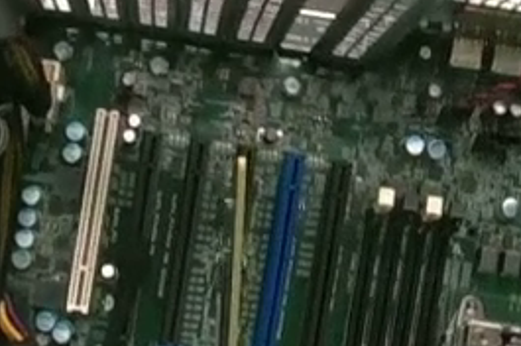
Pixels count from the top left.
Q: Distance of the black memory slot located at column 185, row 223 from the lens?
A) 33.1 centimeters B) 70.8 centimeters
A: A)
